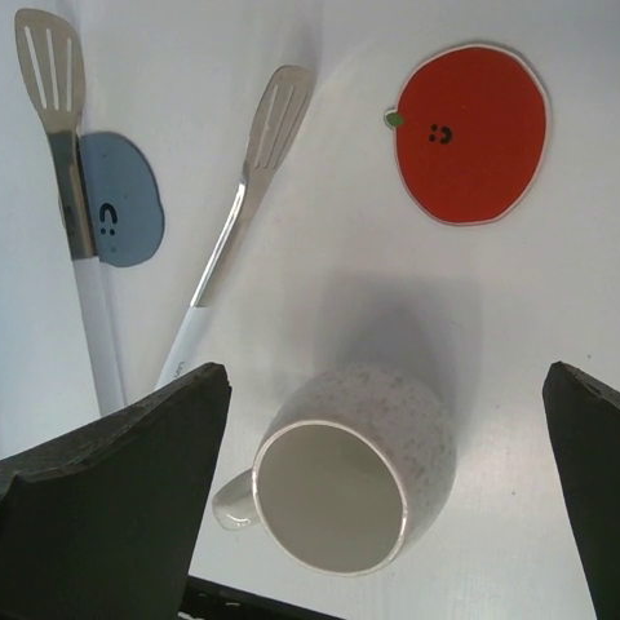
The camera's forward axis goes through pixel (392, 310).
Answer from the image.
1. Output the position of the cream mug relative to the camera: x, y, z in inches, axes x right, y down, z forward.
(-1.2, 3.7, 12.3)
